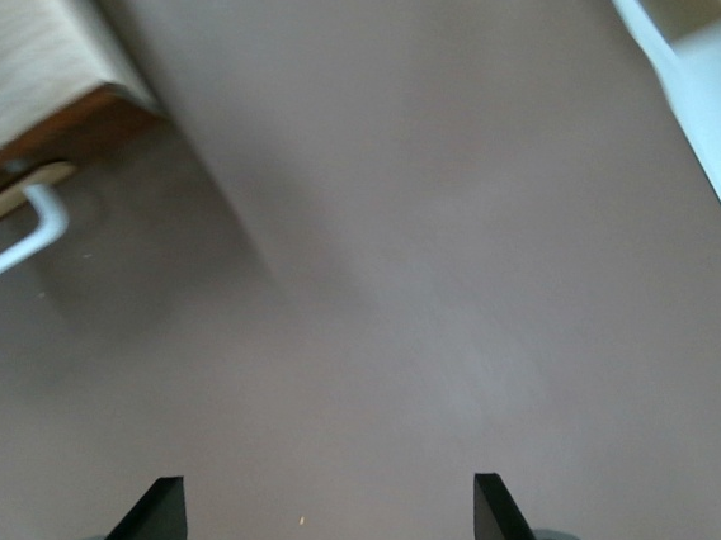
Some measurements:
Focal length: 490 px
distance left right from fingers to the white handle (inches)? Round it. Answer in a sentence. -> Laterally, the white handle lies away from the gripper tips by 8 inches to the left.
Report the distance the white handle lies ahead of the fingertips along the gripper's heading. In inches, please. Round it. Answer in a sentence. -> Depth-wise, along the approach, the white handle lies in front of the fingers by 7 inches.
